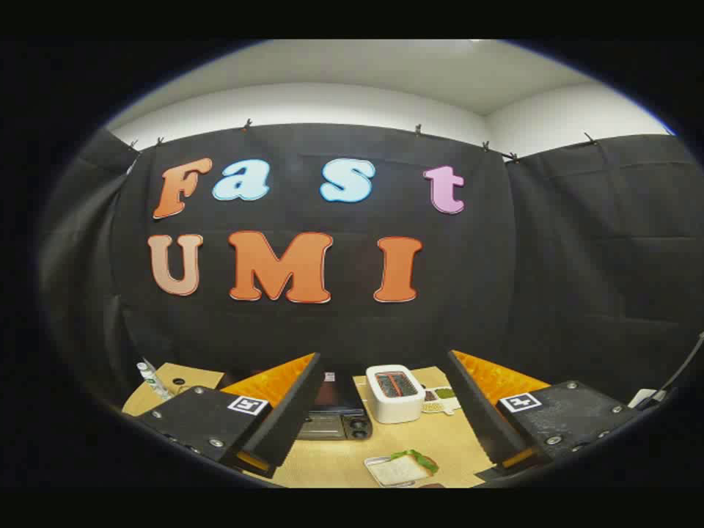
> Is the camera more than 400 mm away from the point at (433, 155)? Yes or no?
Yes
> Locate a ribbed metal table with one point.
Ribbed metal table not visible
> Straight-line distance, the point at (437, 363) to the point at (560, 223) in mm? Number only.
840
